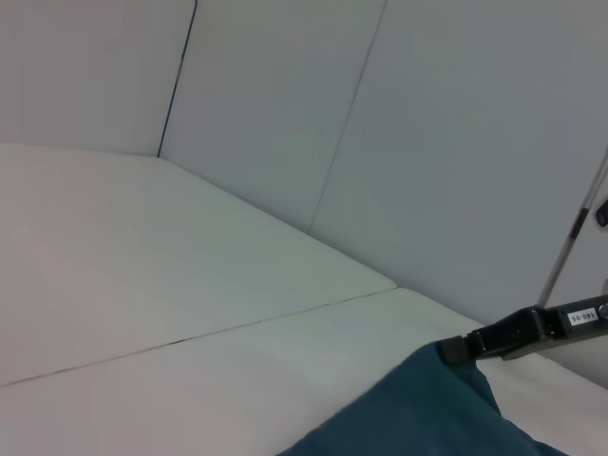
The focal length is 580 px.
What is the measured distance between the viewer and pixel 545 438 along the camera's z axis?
0.554 m

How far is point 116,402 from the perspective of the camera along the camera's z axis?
401 millimetres

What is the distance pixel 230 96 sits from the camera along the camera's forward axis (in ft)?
3.479

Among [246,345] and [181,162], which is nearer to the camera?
[246,345]

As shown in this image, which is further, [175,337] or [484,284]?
[484,284]

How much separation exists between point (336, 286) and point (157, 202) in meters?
0.307

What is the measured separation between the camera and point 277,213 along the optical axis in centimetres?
101.7

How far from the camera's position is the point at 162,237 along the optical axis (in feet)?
2.432

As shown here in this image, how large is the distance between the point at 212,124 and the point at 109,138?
188 mm

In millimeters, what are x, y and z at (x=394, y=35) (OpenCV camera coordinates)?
(145, -294, 870)

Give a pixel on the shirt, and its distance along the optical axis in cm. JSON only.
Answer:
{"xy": [427, 418], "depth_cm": 48.6}

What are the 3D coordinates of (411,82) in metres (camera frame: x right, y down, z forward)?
(0.168, -0.222, 0.859)

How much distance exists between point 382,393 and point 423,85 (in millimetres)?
507

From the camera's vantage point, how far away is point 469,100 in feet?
2.667

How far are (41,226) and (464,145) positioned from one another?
0.560 metres

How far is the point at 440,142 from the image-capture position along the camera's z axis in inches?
33.09

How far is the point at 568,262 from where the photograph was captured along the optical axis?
2.480ft
